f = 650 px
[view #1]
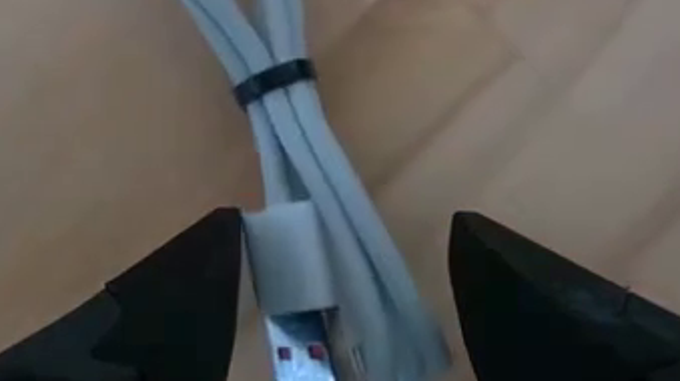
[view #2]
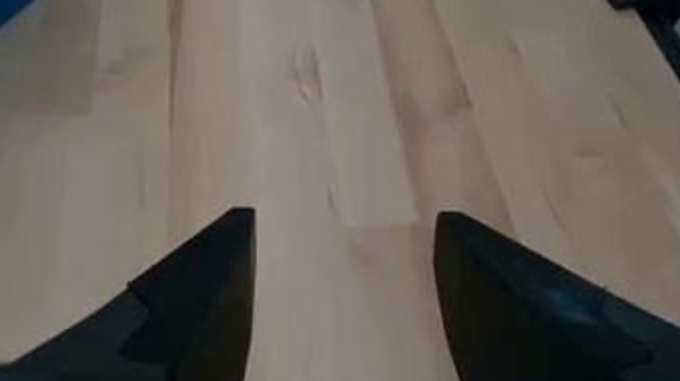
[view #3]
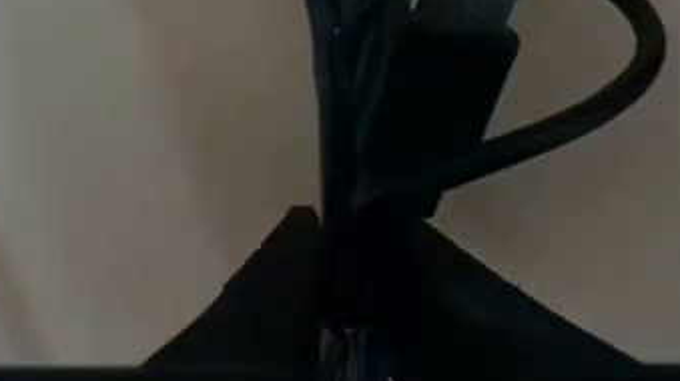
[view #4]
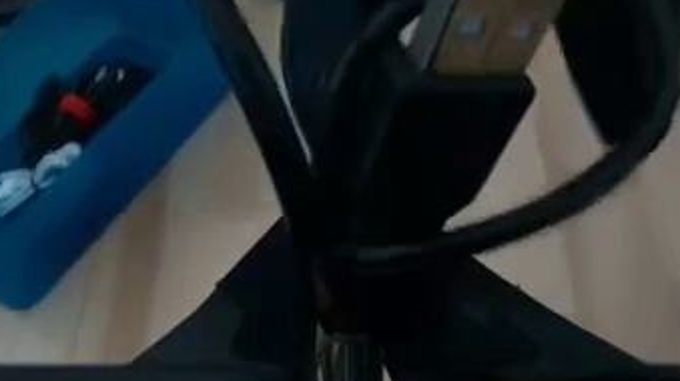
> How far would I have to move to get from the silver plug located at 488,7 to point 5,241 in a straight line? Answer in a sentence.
The vector from the silver plug located at 488,7 to point 5,241 has a length of 38.7 cm.
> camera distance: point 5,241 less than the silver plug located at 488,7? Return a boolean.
false
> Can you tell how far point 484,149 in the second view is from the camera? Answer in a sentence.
Point 484,149 in the second view appears at a camera distance of 39.3 cm.
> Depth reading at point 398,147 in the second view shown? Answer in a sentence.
The estimated depth of point 398,147 in the second view shown from the camera is 38.6 cm.
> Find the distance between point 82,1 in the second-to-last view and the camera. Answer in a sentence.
From the lens, point 82,1 in the second-to-last view is about 12.5 cm away.
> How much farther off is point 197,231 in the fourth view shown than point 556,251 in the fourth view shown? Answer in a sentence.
Point 197,231 in the fourth view shown is farther from the camera than point 556,251 in the fourth view shown by 6.3 cm.
